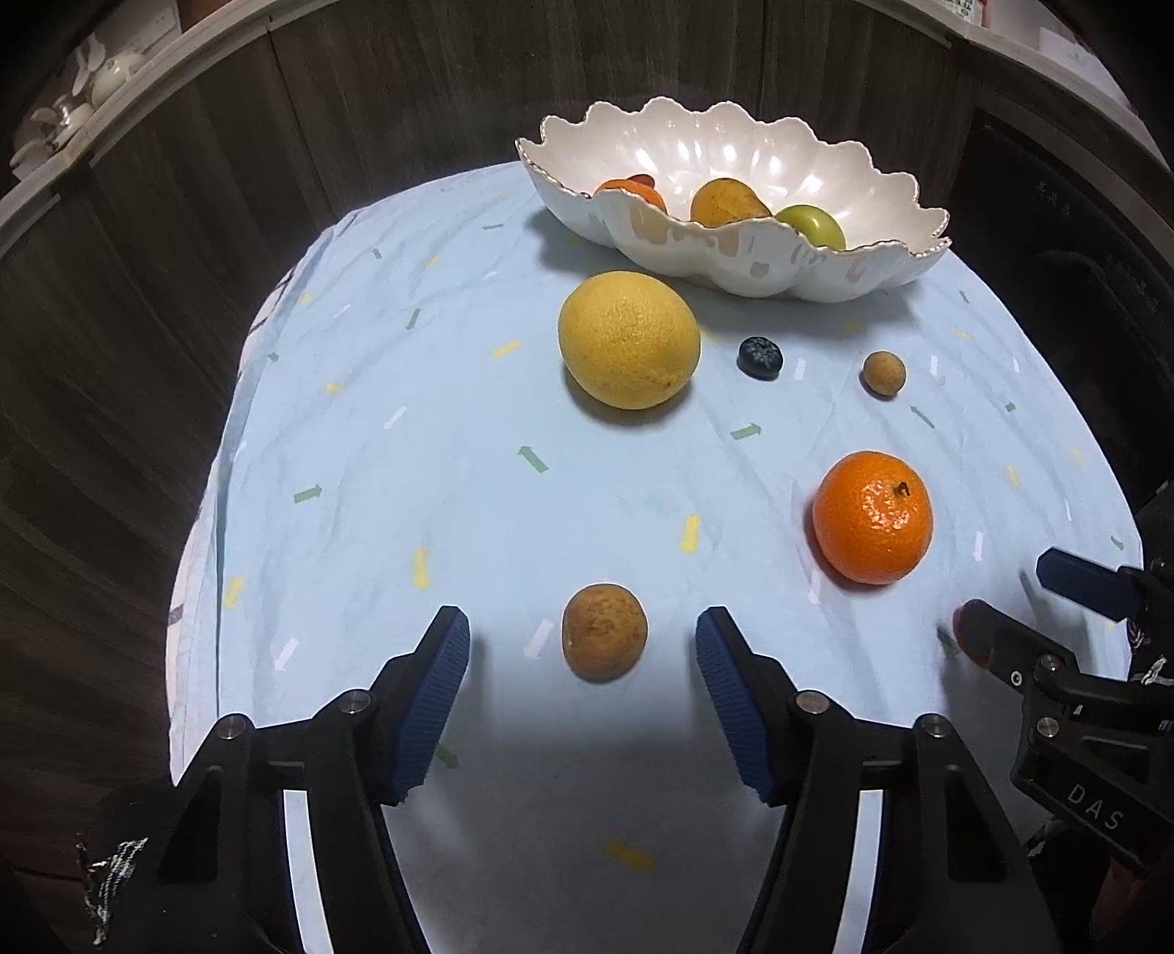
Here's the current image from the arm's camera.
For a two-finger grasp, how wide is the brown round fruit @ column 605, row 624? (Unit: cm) 2.4 centimeters
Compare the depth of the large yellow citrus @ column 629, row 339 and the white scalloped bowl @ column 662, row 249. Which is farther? the white scalloped bowl
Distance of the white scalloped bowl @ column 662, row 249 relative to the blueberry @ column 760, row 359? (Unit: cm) 6.8 centimeters
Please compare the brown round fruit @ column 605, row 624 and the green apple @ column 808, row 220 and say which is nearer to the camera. the brown round fruit
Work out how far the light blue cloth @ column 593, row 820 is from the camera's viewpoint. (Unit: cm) 11.0 centimeters
